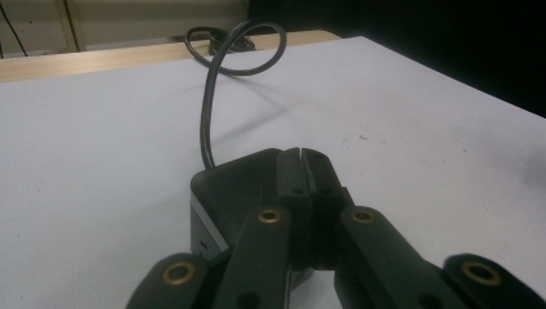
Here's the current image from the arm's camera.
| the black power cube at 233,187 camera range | 13.4 centimetres |
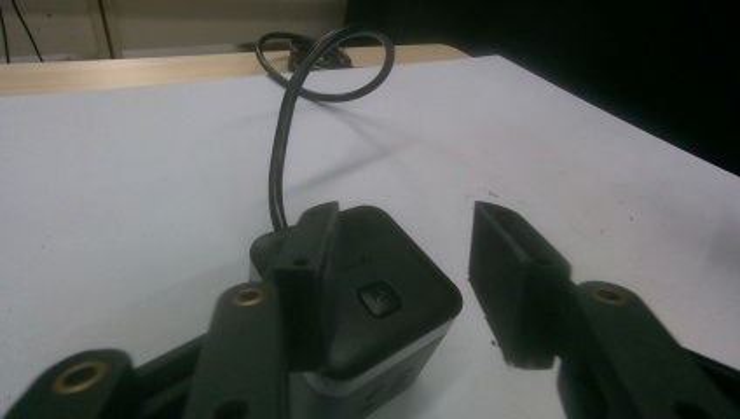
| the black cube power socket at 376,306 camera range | 12.1 centimetres |
